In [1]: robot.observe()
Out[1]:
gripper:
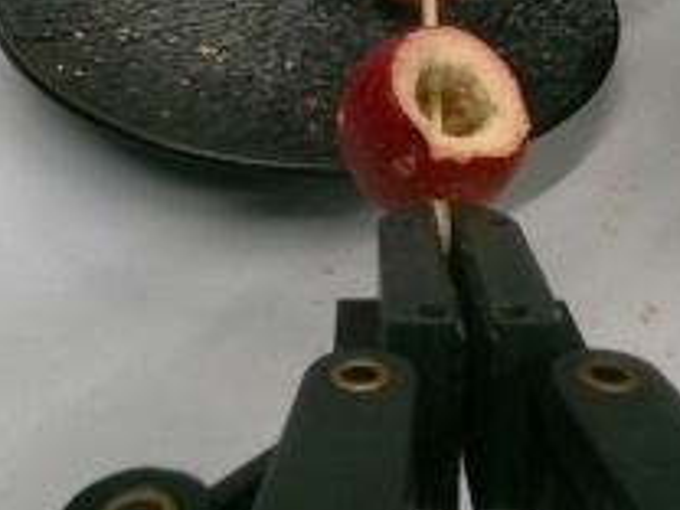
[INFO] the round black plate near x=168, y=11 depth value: 23.5 cm
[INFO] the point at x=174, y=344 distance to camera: 16.7 cm
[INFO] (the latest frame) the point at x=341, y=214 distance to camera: 19.7 cm
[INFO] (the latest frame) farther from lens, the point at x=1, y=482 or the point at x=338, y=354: the point at x=1, y=482
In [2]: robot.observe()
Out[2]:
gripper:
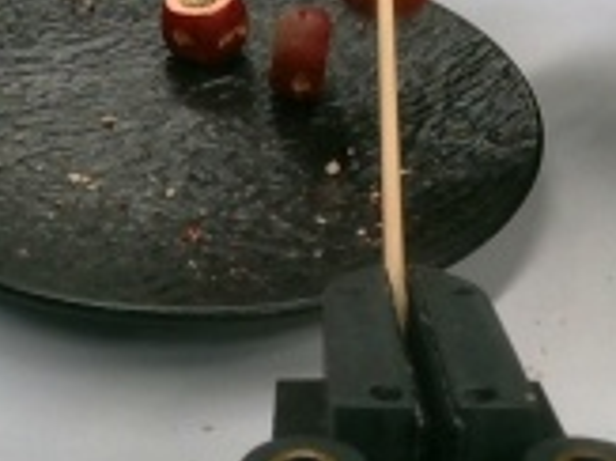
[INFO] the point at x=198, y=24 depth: 27.9 cm
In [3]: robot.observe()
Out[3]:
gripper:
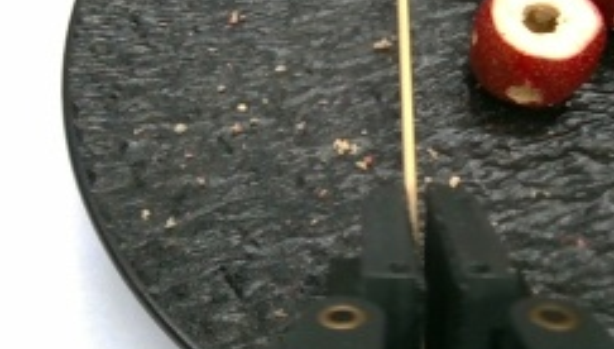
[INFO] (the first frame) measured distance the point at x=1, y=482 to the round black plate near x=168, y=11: 15.5 cm
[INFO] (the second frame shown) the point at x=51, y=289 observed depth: 18.0 cm
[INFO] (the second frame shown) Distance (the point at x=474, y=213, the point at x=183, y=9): 12.6 cm
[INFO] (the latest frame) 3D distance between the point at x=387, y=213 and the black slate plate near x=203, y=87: 6.2 cm
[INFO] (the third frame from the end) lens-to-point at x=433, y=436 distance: 7.8 cm
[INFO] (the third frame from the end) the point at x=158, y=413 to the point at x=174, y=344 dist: 1.7 cm
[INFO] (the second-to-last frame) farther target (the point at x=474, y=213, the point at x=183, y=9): the point at x=183, y=9
